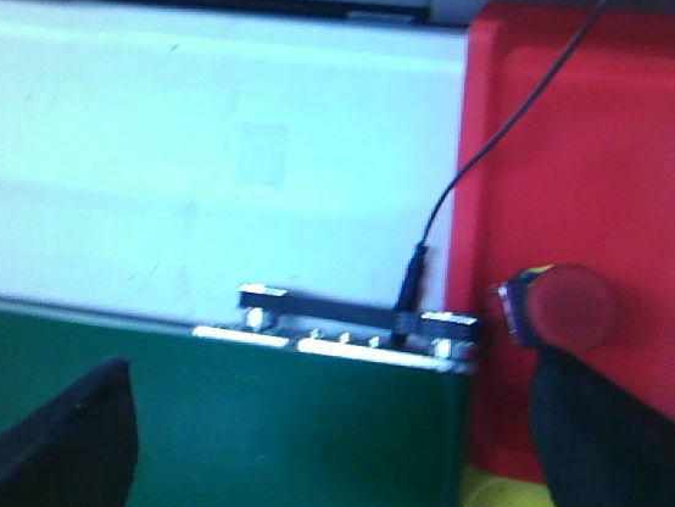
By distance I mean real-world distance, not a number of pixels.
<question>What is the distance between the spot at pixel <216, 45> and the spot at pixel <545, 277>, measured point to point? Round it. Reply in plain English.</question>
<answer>Roughly 24 centimeters.</answer>
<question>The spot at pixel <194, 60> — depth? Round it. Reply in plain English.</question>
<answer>Close to 37 centimeters.</answer>
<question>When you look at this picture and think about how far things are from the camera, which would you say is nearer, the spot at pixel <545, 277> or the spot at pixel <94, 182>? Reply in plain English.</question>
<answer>The spot at pixel <545, 277>, by the look of it.</answer>
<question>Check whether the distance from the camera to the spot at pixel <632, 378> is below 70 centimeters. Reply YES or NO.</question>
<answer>YES</answer>
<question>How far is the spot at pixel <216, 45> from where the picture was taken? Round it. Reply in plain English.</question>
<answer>Its depth is about 37 centimeters.</answer>
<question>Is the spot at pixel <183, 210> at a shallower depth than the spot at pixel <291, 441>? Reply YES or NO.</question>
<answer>NO</answer>
